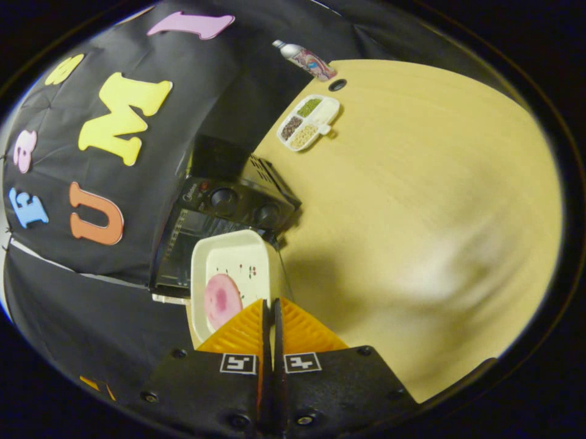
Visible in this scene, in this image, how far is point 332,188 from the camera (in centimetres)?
30.1

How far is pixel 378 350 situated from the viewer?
0.165 metres

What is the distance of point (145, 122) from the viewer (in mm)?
413

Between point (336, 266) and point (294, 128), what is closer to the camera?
point (336, 266)

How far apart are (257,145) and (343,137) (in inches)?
14.29

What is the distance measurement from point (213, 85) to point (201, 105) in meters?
0.087

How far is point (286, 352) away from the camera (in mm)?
73

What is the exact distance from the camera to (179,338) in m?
0.591

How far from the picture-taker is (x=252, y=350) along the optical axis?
0.074m

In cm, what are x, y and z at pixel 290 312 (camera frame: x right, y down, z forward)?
(0.0, 7.1, 11.8)

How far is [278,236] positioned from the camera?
1.191 feet

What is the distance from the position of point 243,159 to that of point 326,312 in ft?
1.074

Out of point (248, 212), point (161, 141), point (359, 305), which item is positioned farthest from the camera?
point (161, 141)

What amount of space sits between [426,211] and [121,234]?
37.95 inches

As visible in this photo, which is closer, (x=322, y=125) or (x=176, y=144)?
(x=322, y=125)

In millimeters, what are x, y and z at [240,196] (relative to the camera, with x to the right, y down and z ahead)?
(-71, -37, 255)

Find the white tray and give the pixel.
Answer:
(233,274)

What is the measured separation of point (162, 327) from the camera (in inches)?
22.77
